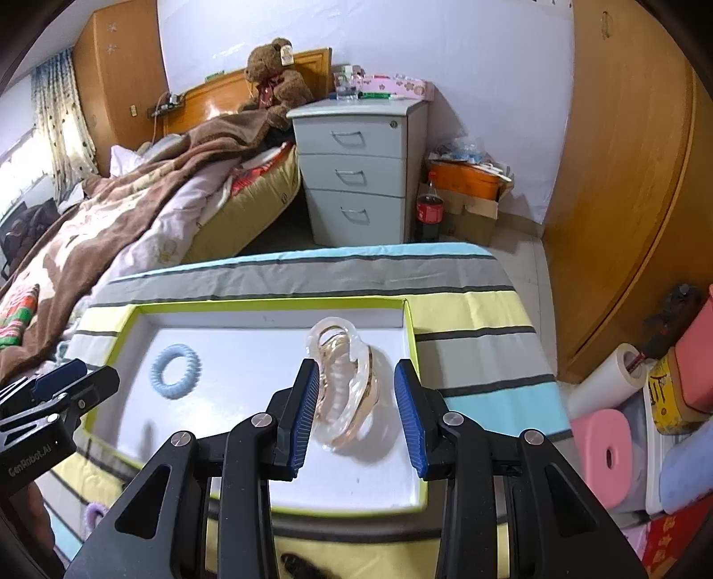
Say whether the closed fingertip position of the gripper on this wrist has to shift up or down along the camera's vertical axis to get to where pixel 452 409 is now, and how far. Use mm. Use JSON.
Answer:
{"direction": "down", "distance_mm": 42}

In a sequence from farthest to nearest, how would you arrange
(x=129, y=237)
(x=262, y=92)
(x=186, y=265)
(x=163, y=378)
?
(x=262, y=92)
(x=129, y=237)
(x=186, y=265)
(x=163, y=378)

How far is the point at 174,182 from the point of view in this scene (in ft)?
2.001

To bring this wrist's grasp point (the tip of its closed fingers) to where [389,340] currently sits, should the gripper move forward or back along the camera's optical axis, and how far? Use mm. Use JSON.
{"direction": "forward", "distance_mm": 90}

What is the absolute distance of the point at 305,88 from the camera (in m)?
0.832

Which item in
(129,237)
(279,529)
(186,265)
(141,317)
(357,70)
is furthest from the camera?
(357,70)

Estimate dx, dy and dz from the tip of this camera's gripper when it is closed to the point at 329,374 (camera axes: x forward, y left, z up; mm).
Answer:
(50, 18, -14)

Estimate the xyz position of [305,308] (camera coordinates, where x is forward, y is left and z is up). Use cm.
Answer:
(21.8, 4.0, -0.7)

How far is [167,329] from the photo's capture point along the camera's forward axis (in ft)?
0.784

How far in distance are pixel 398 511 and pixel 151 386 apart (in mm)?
229

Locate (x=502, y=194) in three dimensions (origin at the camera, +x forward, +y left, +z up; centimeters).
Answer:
(90.2, -57.7, 41.0)

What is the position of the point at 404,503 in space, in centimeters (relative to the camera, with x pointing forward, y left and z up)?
(13.4, -3.1, -12.7)

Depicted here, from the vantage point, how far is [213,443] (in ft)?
0.219

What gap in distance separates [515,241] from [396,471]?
126.3 centimetres

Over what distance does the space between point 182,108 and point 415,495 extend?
7.130ft

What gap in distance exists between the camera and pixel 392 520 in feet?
0.417

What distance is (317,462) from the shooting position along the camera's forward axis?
156mm

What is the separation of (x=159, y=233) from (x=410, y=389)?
65.1 cm

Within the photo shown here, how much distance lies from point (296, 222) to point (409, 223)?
551 millimetres

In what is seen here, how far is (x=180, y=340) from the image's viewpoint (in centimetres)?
22.8

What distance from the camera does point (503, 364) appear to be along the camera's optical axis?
0.194 m

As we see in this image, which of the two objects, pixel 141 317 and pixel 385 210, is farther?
pixel 385 210

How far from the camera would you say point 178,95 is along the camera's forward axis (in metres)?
1.174

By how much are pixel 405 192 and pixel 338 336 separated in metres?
0.772

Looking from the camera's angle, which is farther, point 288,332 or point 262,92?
point 262,92

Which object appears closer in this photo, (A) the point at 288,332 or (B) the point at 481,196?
(A) the point at 288,332

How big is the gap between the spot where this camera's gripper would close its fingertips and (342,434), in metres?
0.043
